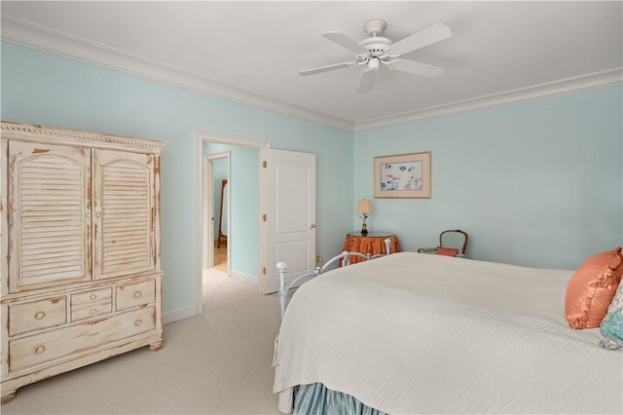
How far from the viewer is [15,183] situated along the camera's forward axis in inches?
82.2

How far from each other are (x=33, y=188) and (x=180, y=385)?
163cm

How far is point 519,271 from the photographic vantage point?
92.2 inches

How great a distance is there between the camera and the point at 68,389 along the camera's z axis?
2199mm

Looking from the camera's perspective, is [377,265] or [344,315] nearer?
[344,315]

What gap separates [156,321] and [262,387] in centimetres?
113

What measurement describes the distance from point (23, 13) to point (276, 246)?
321cm

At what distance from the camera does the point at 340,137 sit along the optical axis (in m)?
5.34

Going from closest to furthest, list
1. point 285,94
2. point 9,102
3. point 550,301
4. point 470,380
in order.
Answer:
point 470,380 → point 550,301 → point 9,102 → point 285,94

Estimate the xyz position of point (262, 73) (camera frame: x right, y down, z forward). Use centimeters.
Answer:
(-50, -136, 335)

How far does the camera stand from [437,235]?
4.63 m

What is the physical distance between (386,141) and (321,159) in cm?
107

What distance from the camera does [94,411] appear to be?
1.97 m

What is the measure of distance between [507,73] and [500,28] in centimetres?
101

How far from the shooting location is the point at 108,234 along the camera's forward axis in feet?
8.22

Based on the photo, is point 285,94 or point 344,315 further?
point 285,94

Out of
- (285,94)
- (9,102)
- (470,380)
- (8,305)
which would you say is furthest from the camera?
(285,94)

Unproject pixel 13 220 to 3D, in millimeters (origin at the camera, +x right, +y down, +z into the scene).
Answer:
(-1888, 83, 2092)

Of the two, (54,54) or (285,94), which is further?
(285,94)

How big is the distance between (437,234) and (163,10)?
4.04m

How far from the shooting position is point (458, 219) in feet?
14.6

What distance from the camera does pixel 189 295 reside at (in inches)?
139

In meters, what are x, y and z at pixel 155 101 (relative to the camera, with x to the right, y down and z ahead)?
(-1.53, -1.03, 3.23)
